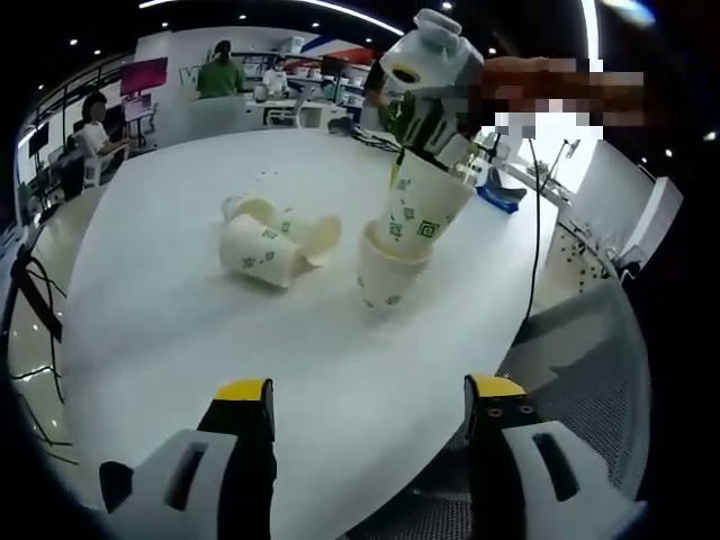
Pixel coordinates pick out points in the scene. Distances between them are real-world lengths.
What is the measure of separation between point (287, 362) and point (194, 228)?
0.932ft

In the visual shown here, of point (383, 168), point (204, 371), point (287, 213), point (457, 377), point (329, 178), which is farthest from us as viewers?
point (383, 168)

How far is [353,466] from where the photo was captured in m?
0.149

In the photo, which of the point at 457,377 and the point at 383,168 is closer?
the point at 457,377

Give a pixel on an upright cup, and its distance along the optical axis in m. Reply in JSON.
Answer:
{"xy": [387, 270], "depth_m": 0.224}

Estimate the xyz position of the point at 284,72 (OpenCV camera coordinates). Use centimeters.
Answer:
(-135.9, -328.1, 275.5)

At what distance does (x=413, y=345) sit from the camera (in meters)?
0.258

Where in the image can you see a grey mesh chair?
(584, 371)

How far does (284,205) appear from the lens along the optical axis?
0.419 meters

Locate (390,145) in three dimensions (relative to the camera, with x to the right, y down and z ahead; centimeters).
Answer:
(11.9, -59.7, 102.8)

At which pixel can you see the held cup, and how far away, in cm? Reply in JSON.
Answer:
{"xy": [422, 208], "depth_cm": 18.9}

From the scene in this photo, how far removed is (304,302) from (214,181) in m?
0.413

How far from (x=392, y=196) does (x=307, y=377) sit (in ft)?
0.607

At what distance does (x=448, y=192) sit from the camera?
0.574ft

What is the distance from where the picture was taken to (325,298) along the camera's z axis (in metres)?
0.281

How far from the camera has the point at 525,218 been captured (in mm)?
757

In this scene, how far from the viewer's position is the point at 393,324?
0.901ft

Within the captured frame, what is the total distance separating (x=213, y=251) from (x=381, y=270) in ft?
0.808

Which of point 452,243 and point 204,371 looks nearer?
point 204,371

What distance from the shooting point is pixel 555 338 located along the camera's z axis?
302mm
